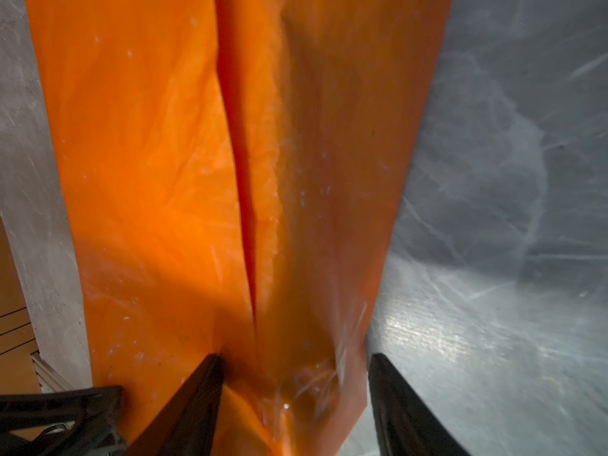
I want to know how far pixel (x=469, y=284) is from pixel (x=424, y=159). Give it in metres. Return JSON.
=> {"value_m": 0.057}
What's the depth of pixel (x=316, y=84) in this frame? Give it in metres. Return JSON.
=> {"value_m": 0.069}
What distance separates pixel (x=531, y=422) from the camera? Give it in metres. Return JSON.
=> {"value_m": 0.121}
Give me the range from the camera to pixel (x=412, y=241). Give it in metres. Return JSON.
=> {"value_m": 0.128}
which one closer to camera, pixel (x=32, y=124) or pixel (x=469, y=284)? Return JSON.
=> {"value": "pixel (x=469, y=284)"}
